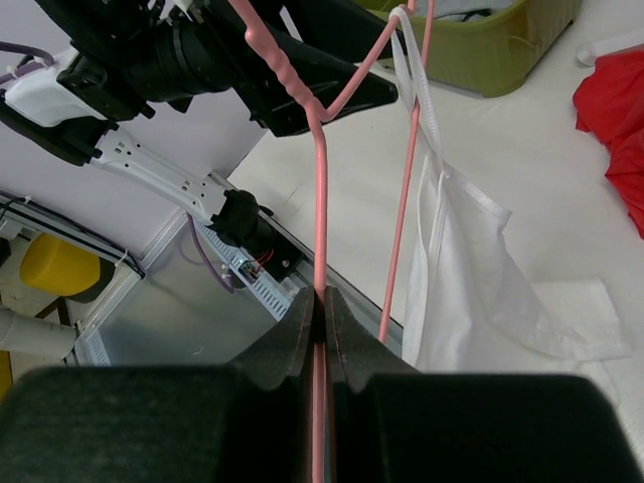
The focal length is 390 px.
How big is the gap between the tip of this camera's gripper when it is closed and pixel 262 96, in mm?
164

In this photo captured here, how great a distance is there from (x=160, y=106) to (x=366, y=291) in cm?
58.5

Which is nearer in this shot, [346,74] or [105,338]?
[346,74]

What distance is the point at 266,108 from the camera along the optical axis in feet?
0.863

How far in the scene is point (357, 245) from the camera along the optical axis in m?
0.668

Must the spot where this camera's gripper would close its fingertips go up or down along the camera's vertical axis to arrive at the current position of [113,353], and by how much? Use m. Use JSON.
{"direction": "down", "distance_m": 0.218}

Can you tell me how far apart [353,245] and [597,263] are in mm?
345

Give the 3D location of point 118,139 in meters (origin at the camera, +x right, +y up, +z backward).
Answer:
(-0.288, 0.151, -0.548)

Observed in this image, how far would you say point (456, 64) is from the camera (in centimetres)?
63.0

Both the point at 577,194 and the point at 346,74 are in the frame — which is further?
the point at 577,194

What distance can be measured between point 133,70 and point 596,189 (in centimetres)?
56.3

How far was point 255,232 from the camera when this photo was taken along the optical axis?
699mm

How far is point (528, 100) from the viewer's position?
0.630m

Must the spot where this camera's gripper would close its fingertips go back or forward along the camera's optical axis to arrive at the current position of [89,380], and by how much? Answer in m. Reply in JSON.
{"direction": "back", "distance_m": 0.116}

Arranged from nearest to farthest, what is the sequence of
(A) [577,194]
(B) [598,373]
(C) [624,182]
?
1. (B) [598,373]
2. (C) [624,182]
3. (A) [577,194]

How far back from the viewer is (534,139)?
1.955 feet

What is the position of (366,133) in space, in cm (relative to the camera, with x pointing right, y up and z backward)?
(8.6, 22.3, -77.1)

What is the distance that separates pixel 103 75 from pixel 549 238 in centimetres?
53.9

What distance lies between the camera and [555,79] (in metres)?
0.621

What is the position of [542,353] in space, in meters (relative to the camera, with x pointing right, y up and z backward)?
(0.255, -0.124, -0.452)

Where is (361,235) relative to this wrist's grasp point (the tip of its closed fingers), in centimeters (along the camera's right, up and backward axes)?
(6.7, 3.6, -52.2)

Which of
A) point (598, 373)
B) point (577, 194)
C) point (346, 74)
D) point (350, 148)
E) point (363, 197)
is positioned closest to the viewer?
point (346, 74)

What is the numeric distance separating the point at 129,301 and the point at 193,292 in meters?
0.207

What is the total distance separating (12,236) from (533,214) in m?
0.913

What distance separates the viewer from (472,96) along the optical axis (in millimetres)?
687

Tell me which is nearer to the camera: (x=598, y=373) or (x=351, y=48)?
(x=351, y=48)

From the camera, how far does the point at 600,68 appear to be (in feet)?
1.788
